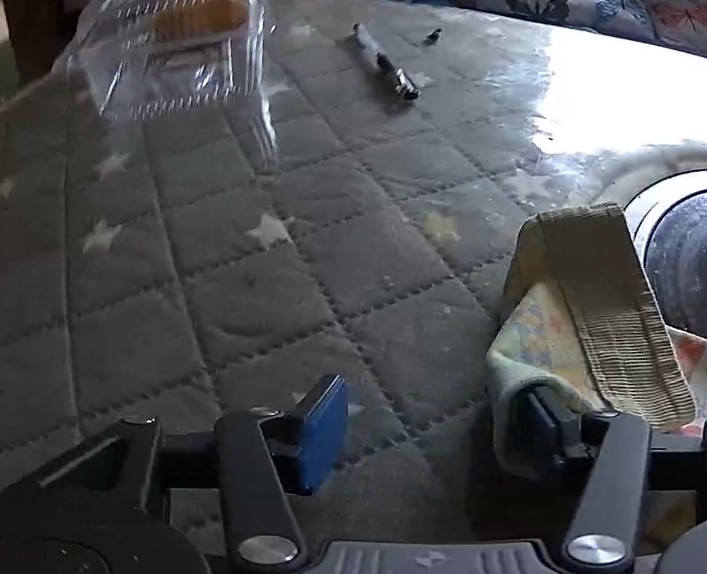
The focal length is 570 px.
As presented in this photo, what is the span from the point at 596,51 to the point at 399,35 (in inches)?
6.68

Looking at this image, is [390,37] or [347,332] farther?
[390,37]

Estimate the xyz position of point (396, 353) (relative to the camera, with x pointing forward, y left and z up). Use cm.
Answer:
(20.1, -1.5, -2.4)

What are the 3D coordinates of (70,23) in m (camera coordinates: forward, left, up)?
(2.443, 1.534, 1.320)

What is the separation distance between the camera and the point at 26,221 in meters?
0.268

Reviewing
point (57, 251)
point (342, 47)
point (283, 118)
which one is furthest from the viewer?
point (342, 47)

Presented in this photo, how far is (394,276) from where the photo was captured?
0.755 ft

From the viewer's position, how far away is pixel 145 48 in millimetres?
316

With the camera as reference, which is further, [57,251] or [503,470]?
[57,251]

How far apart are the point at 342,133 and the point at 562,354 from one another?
0.635 feet

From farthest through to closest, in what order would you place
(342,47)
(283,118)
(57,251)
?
(342,47)
(283,118)
(57,251)

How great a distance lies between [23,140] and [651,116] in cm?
43.6

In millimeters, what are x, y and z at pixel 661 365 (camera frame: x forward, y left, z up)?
(169, -103, -28)

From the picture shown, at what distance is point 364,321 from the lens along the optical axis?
21.3 centimetres

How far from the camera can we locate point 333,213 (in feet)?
0.855

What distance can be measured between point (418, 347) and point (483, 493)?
0.201ft

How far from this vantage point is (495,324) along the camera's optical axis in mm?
210

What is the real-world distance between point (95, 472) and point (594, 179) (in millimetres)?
274

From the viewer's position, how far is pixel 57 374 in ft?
0.648

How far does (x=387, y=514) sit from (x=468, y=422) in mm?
43

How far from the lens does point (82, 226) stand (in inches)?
10.30

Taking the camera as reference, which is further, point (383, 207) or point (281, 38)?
point (281, 38)

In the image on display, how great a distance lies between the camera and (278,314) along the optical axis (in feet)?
0.712
